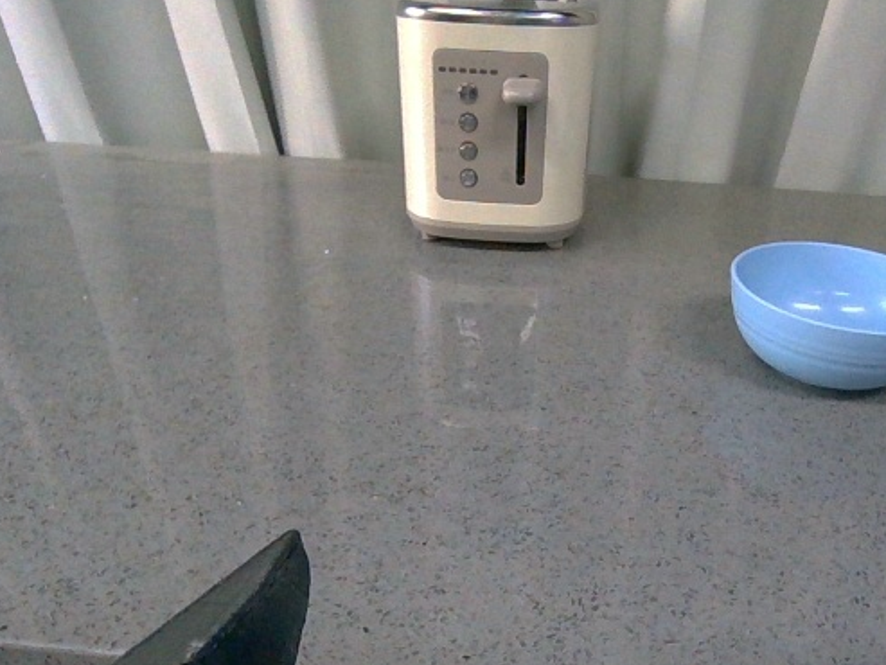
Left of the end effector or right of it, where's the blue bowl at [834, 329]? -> For the blue bowl at [834, 329], it's right.
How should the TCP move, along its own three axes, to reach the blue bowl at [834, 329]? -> You'd move 15.0 centimeters to the right, 8.3 centimeters down and 26.7 centimeters forward.
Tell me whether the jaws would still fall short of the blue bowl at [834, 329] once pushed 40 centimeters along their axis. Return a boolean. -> false
